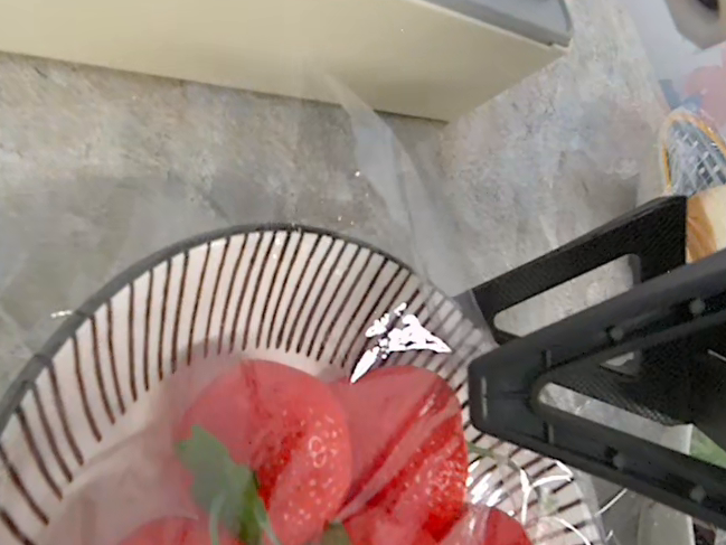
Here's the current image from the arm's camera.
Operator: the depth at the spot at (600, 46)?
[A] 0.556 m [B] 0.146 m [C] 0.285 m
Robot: [A] 0.556 m
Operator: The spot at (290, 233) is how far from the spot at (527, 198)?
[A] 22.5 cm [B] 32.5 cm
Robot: [A] 22.5 cm
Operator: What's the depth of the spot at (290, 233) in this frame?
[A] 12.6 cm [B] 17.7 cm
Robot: [B] 17.7 cm
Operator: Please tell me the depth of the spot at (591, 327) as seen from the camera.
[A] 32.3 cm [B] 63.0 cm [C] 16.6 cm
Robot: [C] 16.6 cm
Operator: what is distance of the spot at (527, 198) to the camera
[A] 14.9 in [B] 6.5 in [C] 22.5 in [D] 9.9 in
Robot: [A] 14.9 in
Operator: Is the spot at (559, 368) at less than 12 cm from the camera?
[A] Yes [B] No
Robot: [B] No
